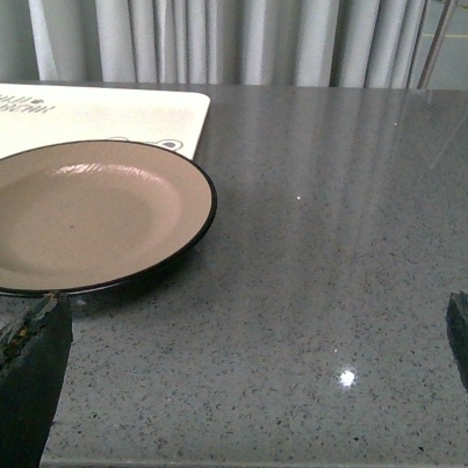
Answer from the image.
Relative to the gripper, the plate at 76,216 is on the left.
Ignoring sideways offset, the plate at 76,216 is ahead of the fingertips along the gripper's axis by twenty-seven centimetres.
